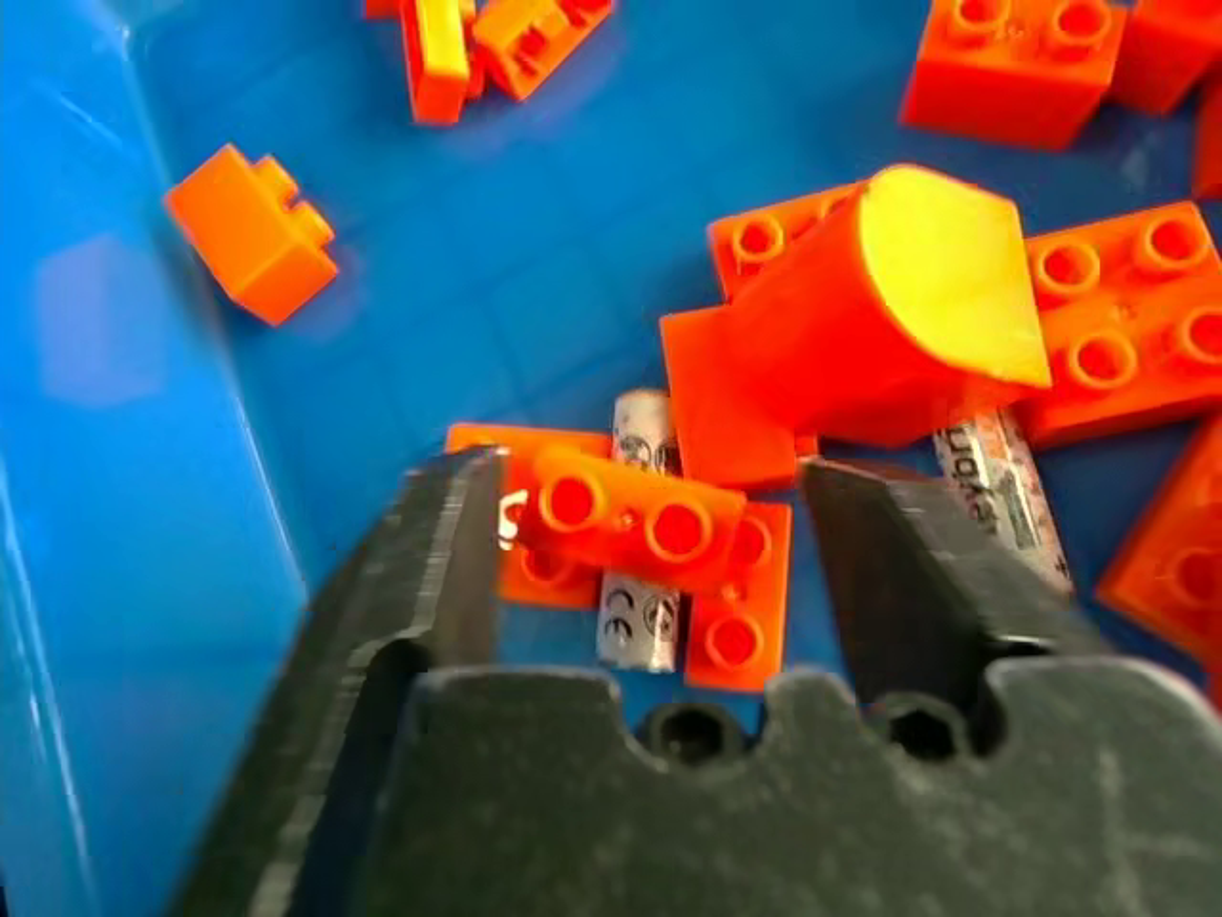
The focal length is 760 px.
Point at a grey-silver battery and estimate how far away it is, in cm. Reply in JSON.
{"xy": [986, 459], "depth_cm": 12.0}
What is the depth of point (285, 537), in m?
0.151
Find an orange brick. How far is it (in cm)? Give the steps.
Position in the image: (1012, 71)
Opposite edges: (920, 49), (1110, 81)
Size in pixels = √((1110 - 920)² + (81 - 49)²) = 193 px
True size ≈ 3.2 cm
Depth = focal length × true size / size in pixels = 760 × 3.2 / 193 = 12.6 cm
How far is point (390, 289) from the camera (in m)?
0.161
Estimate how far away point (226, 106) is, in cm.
18.0
